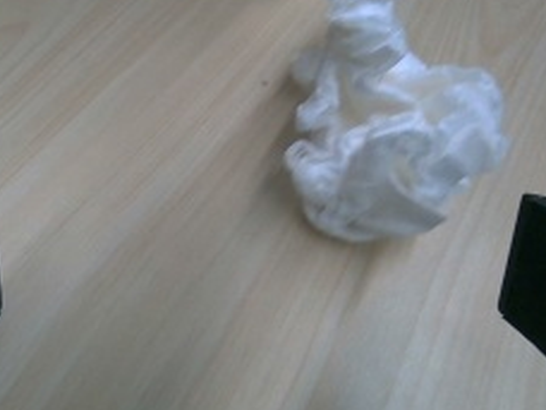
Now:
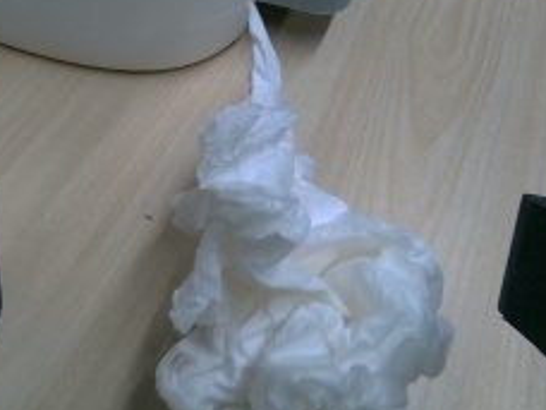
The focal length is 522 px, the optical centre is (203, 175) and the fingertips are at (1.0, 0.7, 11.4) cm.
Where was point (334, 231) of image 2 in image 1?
[420, 73]
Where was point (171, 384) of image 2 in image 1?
[295, 164]
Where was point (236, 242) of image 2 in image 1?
[350, 65]
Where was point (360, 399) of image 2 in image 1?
[441, 154]
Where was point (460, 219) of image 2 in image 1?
[517, 109]
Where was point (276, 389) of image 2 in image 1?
[380, 145]
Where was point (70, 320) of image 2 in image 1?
[207, 142]
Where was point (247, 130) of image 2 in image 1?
out of view
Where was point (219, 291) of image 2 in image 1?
[335, 98]
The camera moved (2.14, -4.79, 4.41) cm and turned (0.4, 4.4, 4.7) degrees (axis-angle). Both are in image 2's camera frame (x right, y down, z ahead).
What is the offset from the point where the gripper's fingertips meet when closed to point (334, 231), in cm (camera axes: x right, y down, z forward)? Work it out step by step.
Match in image 1: (420, 73)
Lens distortion: small
Corrected for the turn = (420, 73) rotated by (-0.4, -4.4, -4.7) degrees = (366, 64)
Parallax in y = 64 − 231 = -167 px
Pixels from centre = 64 − 175 = -111 px
Depth = (focal length × move down − pixels from centre × move ahead) ÷ parallax = (522 × (-4.79) − (-111) × 4.41) ÷ (-167) = (-2500.38 − (-489.51)) ÷ (-167) = -2010.87 ÷ (-167) = 12.0 cm
Right of the camera = (x − centre x) × depth ÷ focal length = (334 − 203) × 12.0 ÷ 522 = 3.0 cm
Down from the camera = (y − centre y) × depth ÷ focal length = (231 − 175) × 12.0 ÷ 522 = 1.3 cm
Offset = (right, down, depth) − fingertips = (3.0, 1.3, 12.0) − (1.0, 0.7, 11.4) = (2.0, 0.6, 0.6) cm
If I closed now, would that point be between the fingertips? maybe
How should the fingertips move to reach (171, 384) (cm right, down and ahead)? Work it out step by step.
Match in image 1: (295, 164)
Lens distortion: small
Corrected for the turn = (295, 164) rotated by (-0.4, -4.4, -4.7) degrees = (253, 162)
Parallax in y = 162 − 384 = -222 px
Pixels from centre = 162 − 175 = -13 px
Depth = (focal length × move down − pixels from centre × move ahead) ÷ parallax = (522 × (-4.79) − (-13) × 4.41) ÷ (-222) = (-2500.38 − (-57.33)) ÷ (-222) = -2443.05 ÷ (-222) = 11.0 cm
Right of the camera = (x − centre x) × depth ÷ focal length = (171 − 203) × 11.0 ÷ 522 = -0.7 cm
Down from the camera = (y − centre y) × depth ÷ focal length = (384 − 175) × 11.0 ÷ 522 = 4.4 cm
Offset = (right, down, depth) − fingertips = (-0.7, 4.4, 11.0) − (1.0, 0.7, 11.4) = (-1.7, 3.7, -0.4) cm
If I closed now, would that point be between the fingertips? no
